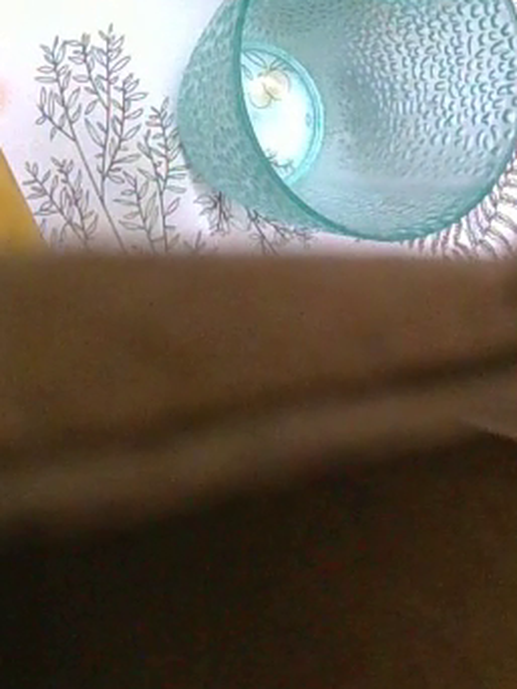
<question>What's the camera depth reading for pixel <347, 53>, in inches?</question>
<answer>Pixel <347, 53> appears at a camera distance of 9.7 in.</answer>
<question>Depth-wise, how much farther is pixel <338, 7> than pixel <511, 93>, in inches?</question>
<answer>Pixel <338, 7> sits deeper in the scene than pixel <511, 93>, by 1.4 in.</answer>
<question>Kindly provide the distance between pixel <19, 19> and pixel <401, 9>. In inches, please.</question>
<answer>Pixel <401, 9> lies at a distance from pixel <19, 19> of about 4.5 in.</answer>
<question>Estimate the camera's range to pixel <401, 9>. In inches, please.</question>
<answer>Relative to the camera, pixel <401, 9> sits at a depth of 8.4 in.</answer>
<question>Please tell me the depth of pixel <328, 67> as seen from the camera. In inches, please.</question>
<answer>The z-distance from the camera to pixel <328, 67> is 10.1 in.</answer>
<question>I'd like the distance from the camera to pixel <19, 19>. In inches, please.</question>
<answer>The distance from the camera to pixel <19, 19> is 9.4 in.</answer>
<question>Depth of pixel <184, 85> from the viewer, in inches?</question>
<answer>Looking through the camera, pixel <184, 85> is about 8.9 in away.</answer>
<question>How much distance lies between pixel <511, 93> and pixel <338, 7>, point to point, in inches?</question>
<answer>Straight-line distance, pixel <511, 93> to pixel <338, 7>: 2.6 in.</answer>
